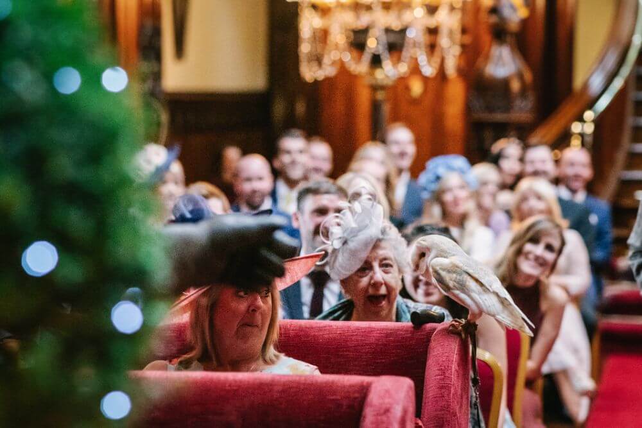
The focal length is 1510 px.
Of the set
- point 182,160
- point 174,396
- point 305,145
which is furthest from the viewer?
point 182,160

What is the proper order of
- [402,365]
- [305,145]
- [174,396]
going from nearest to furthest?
1. [174,396]
2. [402,365]
3. [305,145]

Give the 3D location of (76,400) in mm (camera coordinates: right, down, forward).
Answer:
(-204, 155, 1260)

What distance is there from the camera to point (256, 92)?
17021mm

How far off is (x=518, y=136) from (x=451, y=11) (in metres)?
1.78

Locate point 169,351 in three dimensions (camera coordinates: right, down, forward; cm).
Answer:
(-44, 40, 434)

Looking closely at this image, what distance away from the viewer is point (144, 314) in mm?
1324

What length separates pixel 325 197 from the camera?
645 centimetres

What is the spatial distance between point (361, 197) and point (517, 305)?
152 cm

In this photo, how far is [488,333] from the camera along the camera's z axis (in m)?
4.98

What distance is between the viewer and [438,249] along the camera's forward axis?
13.3 feet

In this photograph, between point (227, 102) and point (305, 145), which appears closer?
point (305, 145)

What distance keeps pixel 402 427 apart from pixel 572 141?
35.6 feet

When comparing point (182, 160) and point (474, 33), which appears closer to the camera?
point (182, 160)

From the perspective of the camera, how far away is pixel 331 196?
6487 millimetres

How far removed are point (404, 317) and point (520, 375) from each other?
0.58 meters

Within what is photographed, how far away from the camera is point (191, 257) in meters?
1.54

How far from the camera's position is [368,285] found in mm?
5085

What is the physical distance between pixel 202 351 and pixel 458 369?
707 millimetres

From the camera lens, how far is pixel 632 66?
44.7 feet

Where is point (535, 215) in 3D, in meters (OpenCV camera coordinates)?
(1.17, 0.01, 8.23)

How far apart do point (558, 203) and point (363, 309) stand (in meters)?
4.99
